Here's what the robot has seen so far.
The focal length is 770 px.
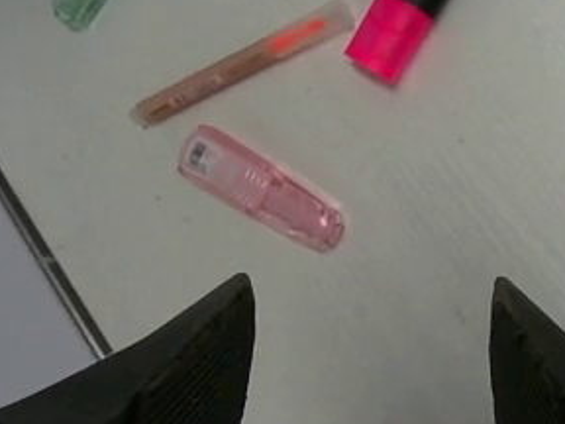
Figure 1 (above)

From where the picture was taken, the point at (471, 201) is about 31.9 centimeters away.
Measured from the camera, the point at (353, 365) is 34.4 centimeters away.
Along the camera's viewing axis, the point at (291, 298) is 35.8 centimeters out.
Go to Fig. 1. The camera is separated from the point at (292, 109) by 35.6 centimeters.
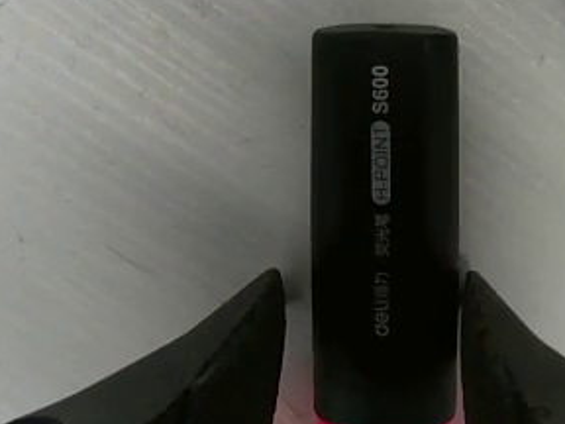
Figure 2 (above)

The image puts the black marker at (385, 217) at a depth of 12.6 centimeters.
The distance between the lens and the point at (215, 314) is 12.2 centimeters.
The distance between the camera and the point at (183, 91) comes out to 14.1 centimeters.
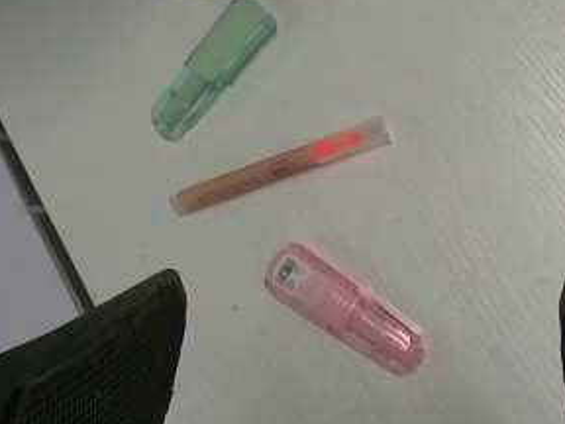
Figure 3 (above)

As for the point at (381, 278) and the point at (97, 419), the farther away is the point at (381, 278).
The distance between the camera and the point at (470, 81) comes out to 36.7 centimeters.
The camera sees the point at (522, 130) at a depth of 35.3 centimeters.
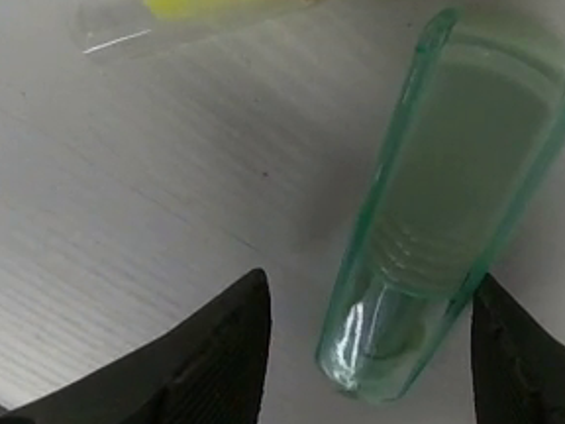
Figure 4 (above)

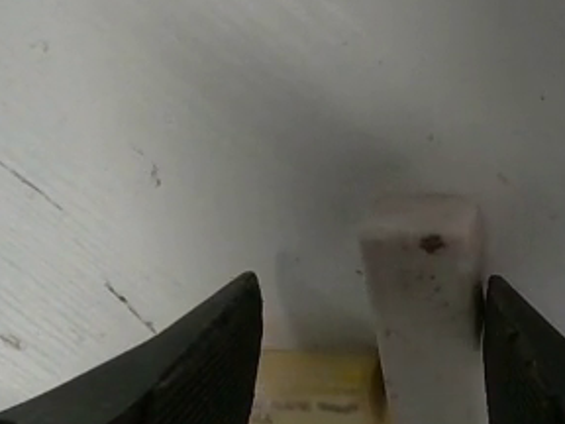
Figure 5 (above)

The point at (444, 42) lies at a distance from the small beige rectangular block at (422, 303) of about 4.8 centimeters.
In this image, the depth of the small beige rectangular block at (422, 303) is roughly 14.1 centimeters.
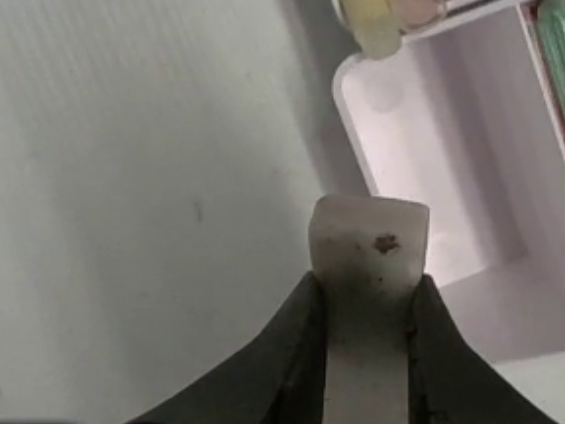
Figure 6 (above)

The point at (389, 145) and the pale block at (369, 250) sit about 14.0 centimeters from each other.
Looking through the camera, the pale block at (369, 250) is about 13.5 centimeters away.
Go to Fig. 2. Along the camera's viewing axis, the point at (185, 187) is 14.8 centimeters out.
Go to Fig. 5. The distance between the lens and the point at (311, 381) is 16.6 centimeters.
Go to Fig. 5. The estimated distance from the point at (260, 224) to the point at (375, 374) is 4.0 centimeters.
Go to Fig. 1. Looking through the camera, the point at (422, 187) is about 32.9 centimeters away.
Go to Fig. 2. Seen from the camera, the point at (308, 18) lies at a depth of 13.2 centimeters.
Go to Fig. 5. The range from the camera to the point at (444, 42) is 12.3 centimeters.
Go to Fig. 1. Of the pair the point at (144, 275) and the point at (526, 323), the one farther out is the point at (144, 275).
